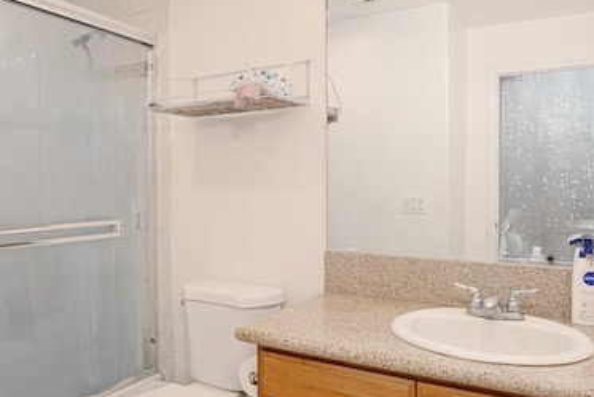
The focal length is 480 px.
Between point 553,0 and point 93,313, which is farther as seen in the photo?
point 93,313

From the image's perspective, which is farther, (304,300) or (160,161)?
(160,161)

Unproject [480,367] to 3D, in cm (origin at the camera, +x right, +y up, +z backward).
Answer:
(41, -38, -108)

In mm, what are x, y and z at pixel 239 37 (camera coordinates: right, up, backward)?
(-244, 689, -2053)

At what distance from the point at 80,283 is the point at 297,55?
4.37 feet

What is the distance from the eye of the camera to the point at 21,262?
1883 mm

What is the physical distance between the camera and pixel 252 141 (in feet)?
6.66

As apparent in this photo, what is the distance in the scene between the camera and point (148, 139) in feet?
7.55

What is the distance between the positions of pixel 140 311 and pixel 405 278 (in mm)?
1323

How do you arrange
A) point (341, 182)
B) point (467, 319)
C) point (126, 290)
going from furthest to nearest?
point (126, 290)
point (341, 182)
point (467, 319)

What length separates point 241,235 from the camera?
207cm

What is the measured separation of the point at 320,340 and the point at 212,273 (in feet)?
3.25

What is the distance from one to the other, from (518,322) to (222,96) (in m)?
1.45

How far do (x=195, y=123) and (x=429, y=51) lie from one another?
108cm

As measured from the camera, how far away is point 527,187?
153cm

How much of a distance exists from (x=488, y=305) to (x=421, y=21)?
98cm

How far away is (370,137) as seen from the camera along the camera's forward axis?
1770mm

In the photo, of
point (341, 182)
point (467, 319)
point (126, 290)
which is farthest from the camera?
point (126, 290)

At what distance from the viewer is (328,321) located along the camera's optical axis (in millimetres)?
1448

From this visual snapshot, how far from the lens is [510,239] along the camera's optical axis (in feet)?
5.07

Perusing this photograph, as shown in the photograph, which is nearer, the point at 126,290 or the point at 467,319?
the point at 467,319

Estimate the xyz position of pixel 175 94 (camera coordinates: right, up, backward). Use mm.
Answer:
(-567, 487, -2260)

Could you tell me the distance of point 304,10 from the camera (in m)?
1.88
